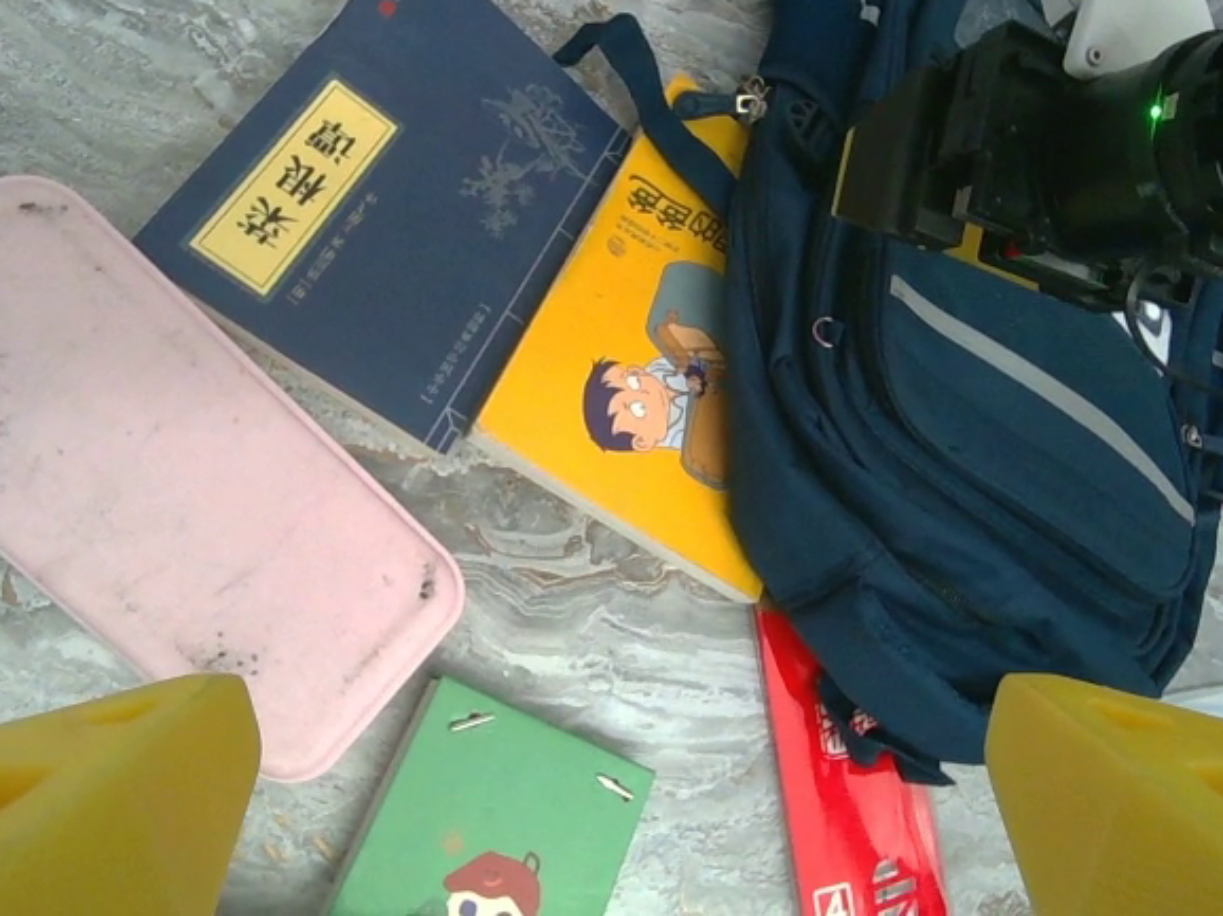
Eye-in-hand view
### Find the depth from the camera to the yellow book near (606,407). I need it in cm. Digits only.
34.3

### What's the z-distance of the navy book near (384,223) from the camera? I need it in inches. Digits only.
12.8

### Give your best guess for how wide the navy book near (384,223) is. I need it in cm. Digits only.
13.2

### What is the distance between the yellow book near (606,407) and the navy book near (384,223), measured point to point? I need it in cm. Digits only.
11.5

